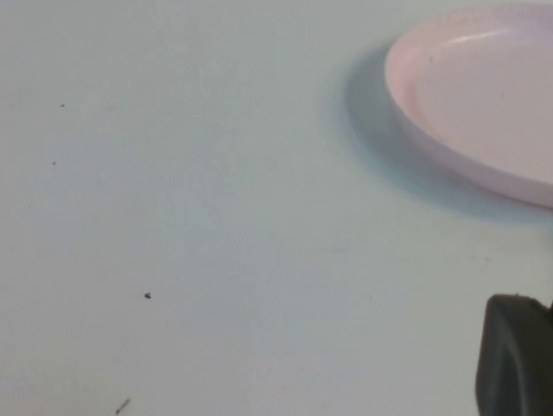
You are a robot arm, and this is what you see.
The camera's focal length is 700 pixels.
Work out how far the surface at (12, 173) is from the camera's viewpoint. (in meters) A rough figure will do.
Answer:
Roughly 0.35 m
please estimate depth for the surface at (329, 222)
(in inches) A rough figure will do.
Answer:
Roughly 13 in
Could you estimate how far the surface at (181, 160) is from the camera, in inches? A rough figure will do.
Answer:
Roughly 14 in
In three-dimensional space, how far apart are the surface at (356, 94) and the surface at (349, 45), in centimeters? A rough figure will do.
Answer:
Roughly 6 cm
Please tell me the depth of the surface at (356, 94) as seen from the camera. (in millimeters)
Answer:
Roughly 410 mm
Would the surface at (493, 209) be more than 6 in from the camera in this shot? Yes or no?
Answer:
Yes
